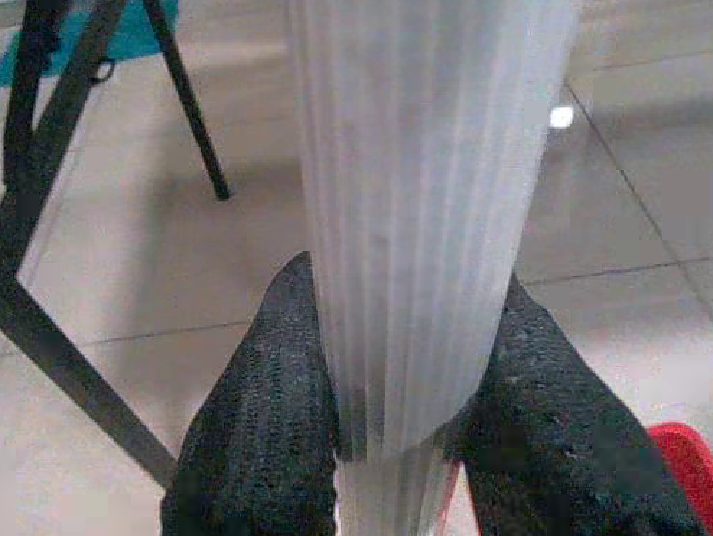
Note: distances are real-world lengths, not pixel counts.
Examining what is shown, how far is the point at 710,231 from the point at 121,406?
905 mm

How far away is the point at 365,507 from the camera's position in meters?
0.09

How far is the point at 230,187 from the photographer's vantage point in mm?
1147

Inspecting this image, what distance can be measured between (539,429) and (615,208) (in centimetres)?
103.3

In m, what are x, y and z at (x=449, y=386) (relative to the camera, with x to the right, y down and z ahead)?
(0.011, 0.014, 0.068)

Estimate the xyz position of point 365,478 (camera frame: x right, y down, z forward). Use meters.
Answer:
(0.001, 0.030, 0.084)

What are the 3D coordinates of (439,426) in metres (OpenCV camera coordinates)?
(0.010, 0.020, 0.073)

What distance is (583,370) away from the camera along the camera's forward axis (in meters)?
0.07

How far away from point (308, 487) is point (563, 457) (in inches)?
1.01

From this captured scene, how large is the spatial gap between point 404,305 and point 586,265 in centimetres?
95.1

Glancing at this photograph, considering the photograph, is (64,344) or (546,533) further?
(64,344)

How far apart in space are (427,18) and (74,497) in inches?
36.29

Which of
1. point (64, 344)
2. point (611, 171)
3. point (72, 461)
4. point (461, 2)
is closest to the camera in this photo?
point (461, 2)

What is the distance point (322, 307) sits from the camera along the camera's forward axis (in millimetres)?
66

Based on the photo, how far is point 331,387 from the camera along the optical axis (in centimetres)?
7.2

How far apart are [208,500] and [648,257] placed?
1.00m

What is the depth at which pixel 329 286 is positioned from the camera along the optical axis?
0.06m

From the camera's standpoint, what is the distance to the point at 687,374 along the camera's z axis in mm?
812

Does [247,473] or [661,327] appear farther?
[661,327]

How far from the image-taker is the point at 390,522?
9.5 centimetres

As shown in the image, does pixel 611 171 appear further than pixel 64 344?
Yes

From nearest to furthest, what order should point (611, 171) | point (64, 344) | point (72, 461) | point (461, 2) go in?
point (461, 2), point (64, 344), point (72, 461), point (611, 171)

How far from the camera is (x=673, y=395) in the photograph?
796 mm
